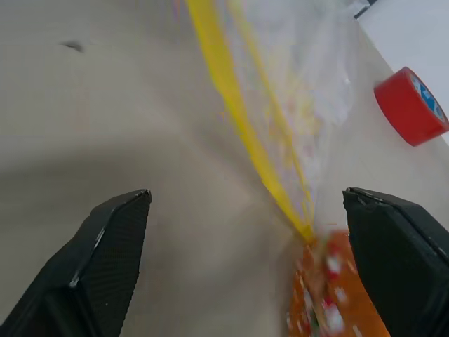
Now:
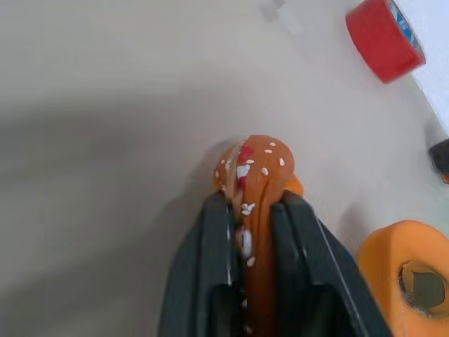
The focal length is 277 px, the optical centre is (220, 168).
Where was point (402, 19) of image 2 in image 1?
[425, 89]
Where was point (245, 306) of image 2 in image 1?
out of view
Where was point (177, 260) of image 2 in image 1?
on the gripper
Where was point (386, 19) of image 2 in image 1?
[411, 94]
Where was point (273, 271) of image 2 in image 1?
on the gripper
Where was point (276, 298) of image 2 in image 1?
out of view
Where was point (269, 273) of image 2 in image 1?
out of view
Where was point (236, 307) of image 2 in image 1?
on the gripper
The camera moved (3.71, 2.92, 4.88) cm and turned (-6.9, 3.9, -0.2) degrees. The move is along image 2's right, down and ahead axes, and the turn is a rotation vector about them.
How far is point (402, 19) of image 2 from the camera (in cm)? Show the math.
Match in image 1: (425, 89)
Lens distortion: small
Corrected for the turn = (425, 89) rotated by (6.9, -3.9, 0.2) degrees = (405, 57)
Shift in y = 57 − 19 = 38 px
Pixels from centre = 57 − 168 = -111 px
Depth = (focal length × move down − pixels from centre × move ahead) ÷ shift = (277 × 2.92 − (-111) × 4.88) ÷ 38 = (808.84 − (-541.68)) ÷ 38 = 1350.52 ÷ 38 = 35.5 cm
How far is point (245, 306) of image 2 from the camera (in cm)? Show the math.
Match in image 1: out of view, so can't triangulate
Depth by eye ≈ 6.5 cm
